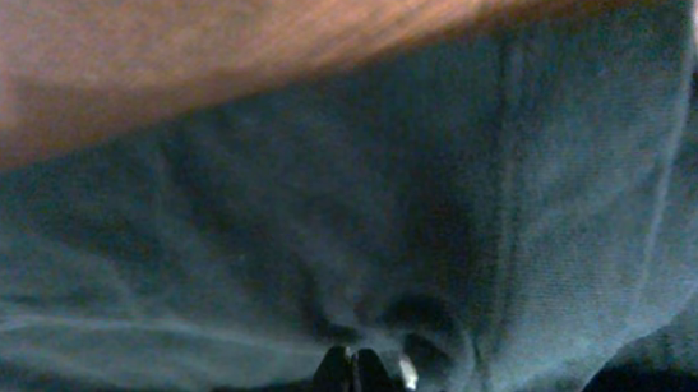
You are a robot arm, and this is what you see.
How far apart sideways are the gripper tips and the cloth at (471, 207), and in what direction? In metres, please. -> right: 0.028 metres
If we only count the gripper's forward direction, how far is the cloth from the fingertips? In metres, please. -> around 0.017 metres
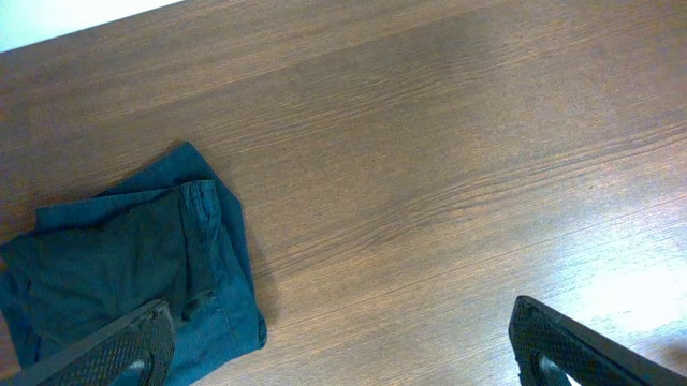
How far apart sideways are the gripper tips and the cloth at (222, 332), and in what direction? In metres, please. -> left: 0.139 metres
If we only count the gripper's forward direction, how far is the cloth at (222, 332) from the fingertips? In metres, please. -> around 0.215 metres
